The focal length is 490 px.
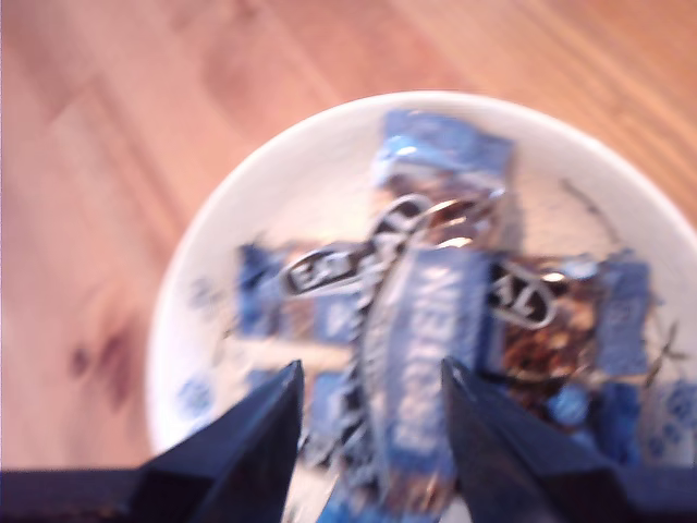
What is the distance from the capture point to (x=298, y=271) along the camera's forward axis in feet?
0.583

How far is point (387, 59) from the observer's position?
20.7cm

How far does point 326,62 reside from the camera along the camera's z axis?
21.9 centimetres

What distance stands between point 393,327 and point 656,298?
77 millimetres

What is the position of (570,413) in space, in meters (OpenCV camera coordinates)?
(0.061, 0.041, 0.141)

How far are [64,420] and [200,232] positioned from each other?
0.158 m

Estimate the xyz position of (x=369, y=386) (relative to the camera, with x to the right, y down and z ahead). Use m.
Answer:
(0.005, 0.040, 0.166)

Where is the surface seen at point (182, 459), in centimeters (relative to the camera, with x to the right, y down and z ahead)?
(-2.9, 3.2, 8.2)

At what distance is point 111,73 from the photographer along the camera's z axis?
277 mm

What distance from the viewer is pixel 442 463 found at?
15.3 centimetres

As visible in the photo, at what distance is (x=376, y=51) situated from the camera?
0.687ft

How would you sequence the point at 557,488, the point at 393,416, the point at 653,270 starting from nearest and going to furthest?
the point at 557,488 < the point at 653,270 < the point at 393,416

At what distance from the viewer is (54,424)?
27.2 centimetres

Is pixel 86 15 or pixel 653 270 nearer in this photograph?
pixel 653 270

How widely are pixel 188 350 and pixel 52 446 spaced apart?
0.137 m

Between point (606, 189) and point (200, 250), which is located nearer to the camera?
point (606, 189)

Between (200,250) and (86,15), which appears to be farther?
(86,15)

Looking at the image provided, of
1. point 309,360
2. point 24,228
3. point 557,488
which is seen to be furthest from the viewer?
point 24,228

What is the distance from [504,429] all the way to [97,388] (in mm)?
238

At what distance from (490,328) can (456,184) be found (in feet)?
0.152

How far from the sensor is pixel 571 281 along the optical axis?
14.2 centimetres

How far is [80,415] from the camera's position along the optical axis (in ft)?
0.866

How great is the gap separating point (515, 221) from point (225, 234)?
0.357 ft
